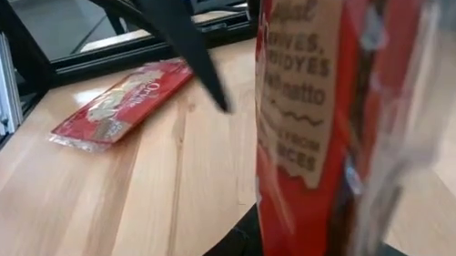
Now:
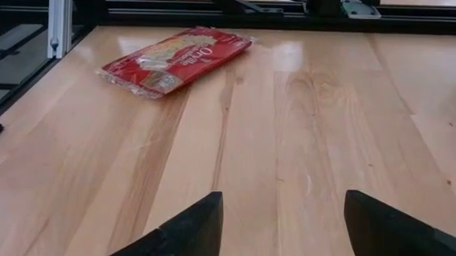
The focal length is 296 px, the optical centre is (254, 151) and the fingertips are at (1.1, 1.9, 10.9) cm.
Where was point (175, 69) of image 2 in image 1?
[122, 114]
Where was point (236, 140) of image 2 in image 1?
[192, 172]
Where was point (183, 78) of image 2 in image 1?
[131, 121]
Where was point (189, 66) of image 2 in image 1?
[137, 106]
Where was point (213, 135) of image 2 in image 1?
[168, 172]
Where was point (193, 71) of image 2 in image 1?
[141, 111]
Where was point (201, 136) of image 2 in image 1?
[156, 177]
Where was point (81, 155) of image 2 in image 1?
[33, 233]
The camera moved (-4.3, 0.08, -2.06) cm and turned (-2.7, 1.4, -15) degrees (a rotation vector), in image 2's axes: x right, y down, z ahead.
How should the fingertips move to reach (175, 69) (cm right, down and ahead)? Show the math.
Match in image 1: (122, 114)
Lens distortion: small
Without the rotation = (122, 114) rotated by (2.7, -1.4, 15) degrees = (128, 65)
Disparity in x = 128 - 175 = -47 px
Pixels from centre = 128 - 254 = -126 px
Depth = (focal length * move right - pixels from centre * move ahead) / disparity = (296 * (-4.3) - (-126) * (-2.06)) / (-47) = (-1272.8 - 259.56) / (-47) = -1532.36 / (-47) = 32.6 cm
Right of the camera = (x - centre x) * depth / focal length = (175 - 254) * 32.6 / 296 = -8.7 cm
Down from the camera = (y - centre y) * depth / focal length = (69 - 151) * 32.6 / 296 = -9.0 cm
From the fingertips = (right, down, depth) - fingertips = (-8.7, -9.0, 32.6) - (1.1, 1.9, 10.9) = (-9.8, -10.9, 21.7) cm
Between the fingers? no
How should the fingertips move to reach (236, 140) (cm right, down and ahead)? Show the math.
Match in image 1: (192, 172)
Lens distortion: small
Without the rotation = (192, 172) rotated by (2.7, -1.4, 15) degrees = (183, 140)
Disparity in x = 183 - 236 = -53 px
Pixels from centre = 183 - 254 = -71 px
Depth = (focal length * move right - pixels from centre * move ahead) / disparity = (296 * (-4.3) - (-71) * (-2.06)) / (-53) = (-1272.8 - 146.26) / (-53) = -1419.06 / (-53) = 26.8 cm
Right of the camera = (x - centre x) * depth / focal length = (236 - 254) * 26.8 / 296 = -1.6 cm
Down from the camera = (y - centre y) * depth / focal length = (140 - 151) * 26.8 / 296 = -1.0 cm
From the fingertips = (right, down, depth) - fingertips = (-1.6, -1.0, 26.8) - (1.1, 1.9, 10.9) = (-2.7, -2.9, 15.9) cm
Between the fingers? no
